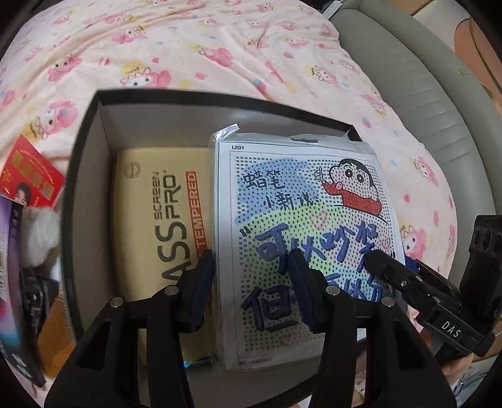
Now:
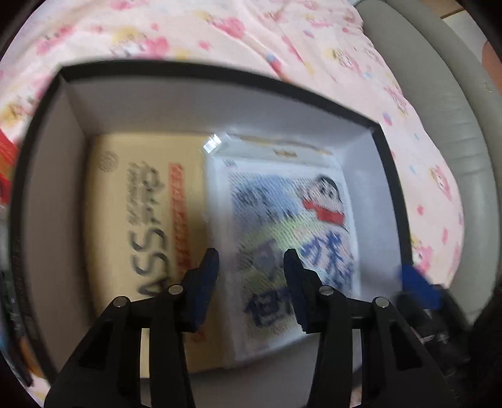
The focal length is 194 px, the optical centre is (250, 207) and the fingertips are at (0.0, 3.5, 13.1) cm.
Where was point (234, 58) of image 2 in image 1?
[226, 85]
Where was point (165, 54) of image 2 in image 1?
[169, 84]
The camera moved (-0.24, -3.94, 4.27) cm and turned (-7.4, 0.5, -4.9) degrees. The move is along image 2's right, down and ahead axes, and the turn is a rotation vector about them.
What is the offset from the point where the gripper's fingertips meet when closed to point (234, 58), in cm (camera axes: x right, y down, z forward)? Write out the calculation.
Same point in image 1: (226, 85)
Lens distortion: too large to triangulate
Estimated depth ≈ 21.2 cm
Right of the camera ≈ -2.2 cm
Down from the camera ≈ -20.9 cm
Offset = (right, down, depth) − fingertips = (-2.2, -20.9, 21.2) − (0.0, 3.5, 13.1) = (-2.2, -24.4, 8.1) cm
Between the fingers? no
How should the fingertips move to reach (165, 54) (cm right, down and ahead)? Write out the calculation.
Same point in image 1: (169, 84)
Lens distortion: too large to triangulate
Estimated depth ≈ 16.7 cm
Right of the camera ≈ -10.6 cm
Down from the camera ≈ -19.0 cm
Offset = (right, down, depth) − fingertips = (-10.6, -19.0, 16.7) − (0.0, 3.5, 13.1) = (-10.6, -22.5, 3.6) cm
Between the fingers? no
